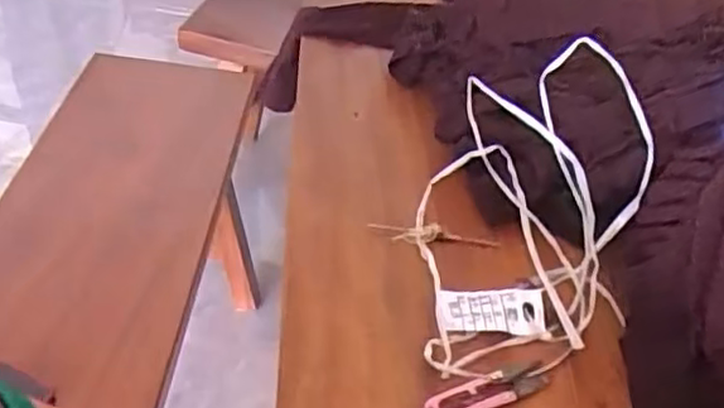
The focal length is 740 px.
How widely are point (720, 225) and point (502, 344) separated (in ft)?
0.510

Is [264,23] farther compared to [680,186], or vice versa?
[264,23]

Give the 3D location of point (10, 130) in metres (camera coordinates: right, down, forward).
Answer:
(-1.114, -0.232, 2.292)

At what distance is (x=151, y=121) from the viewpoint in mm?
954

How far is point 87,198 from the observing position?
1.008 m

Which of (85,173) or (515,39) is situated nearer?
(515,39)

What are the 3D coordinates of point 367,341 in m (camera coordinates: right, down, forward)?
(0.004, 0.093, 0.503)

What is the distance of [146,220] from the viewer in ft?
3.295

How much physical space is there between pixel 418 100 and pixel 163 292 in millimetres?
505

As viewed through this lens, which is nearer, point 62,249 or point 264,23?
point 62,249

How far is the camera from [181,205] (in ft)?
3.252

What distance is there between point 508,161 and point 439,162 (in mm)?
58

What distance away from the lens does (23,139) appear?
232.1 cm

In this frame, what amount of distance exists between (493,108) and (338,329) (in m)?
0.231

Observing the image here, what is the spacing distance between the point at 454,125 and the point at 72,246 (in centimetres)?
63.1

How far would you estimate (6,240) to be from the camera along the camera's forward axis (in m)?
1.038

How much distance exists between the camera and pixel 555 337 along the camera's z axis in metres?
0.523

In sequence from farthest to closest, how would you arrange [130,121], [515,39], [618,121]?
[130,121] → [515,39] → [618,121]

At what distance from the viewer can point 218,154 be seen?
0.972 meters

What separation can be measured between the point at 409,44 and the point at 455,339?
36.3 cm

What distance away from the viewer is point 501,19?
681 mm

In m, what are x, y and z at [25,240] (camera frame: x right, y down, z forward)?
(-0.482, 0.053, 1.038)

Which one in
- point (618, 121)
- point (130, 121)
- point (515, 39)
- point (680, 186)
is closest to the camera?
point (680, 186)
